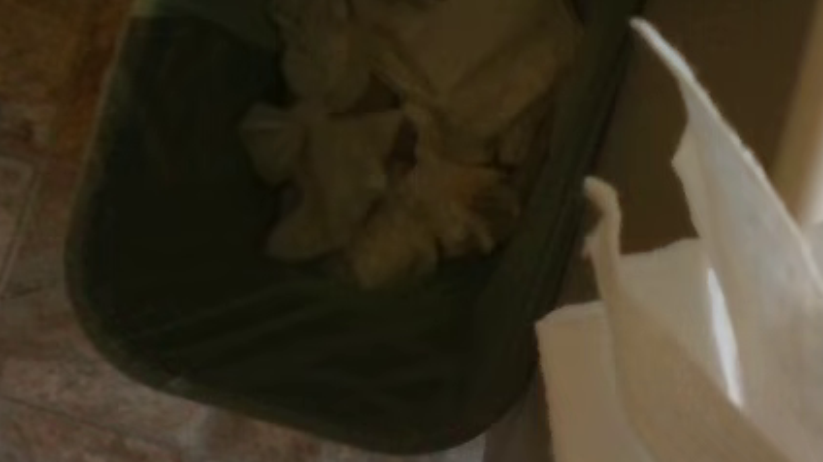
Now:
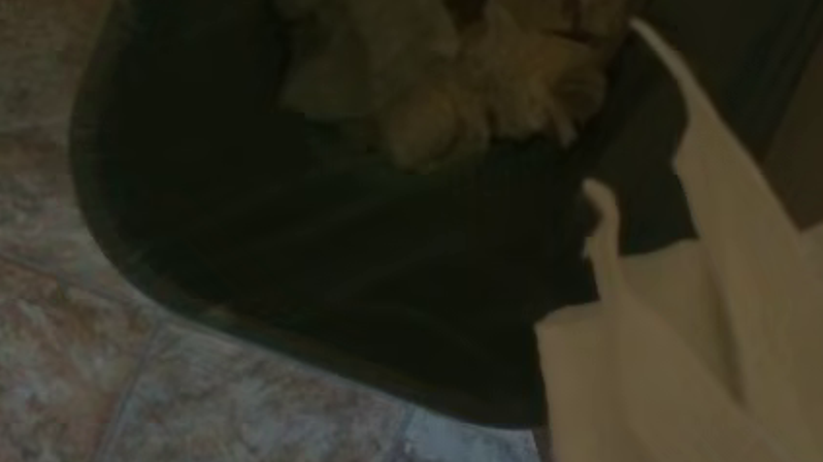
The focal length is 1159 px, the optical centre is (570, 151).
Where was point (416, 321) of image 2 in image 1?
[337, 383]
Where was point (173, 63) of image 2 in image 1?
[143, 205]
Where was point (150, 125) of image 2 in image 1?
[126, 252]
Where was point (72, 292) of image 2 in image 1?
[128, 441]
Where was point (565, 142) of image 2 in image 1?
[487, 249]
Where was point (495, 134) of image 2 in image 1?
[442, 258]
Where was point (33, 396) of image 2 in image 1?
out of view
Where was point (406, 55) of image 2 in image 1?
[354, 195]
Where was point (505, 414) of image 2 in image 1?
[400, 442]
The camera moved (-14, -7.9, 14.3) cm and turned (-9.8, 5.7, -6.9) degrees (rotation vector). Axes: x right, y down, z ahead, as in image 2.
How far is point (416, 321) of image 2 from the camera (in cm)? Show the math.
In image 1: (337, 383)
Lens distortion: small
With the camera's turn undone = (337, 383) rotated by (9.8, -5.7, 6.9) degrees = (205, 149)
Parallax in x = 205 - 416 = -211 px
Pixels from centre = 205 - 570 = -365 px
Depth = (focal length * move right - pixels from centre * move ahead) / parallax = (1159 * (-14) - (-365) * 14.3) / (-211) = (-16226 - (-5219.5)) / (-211) = -11006.5 / (-211) = 52.2 cm
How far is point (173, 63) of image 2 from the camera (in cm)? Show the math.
In image 1: (143, 205)
Lens distortion: small
With the camera's turn undone = (143, 205) rotated by (9.8, -5.7, 6.9) degrees = (10, -58)
Parallax in x = 10 - 173 = -163 px
Pixels from centre = 10 - 570 = -560 px
Depth = (focal length * move right - pixels from centre * move ahead) / parallax = (1159 * (-14) - (-560) * 14.3) / (-163) = (-16226 - (-8008)) / (-163) = -8218 / (-163) = 50.4 cm
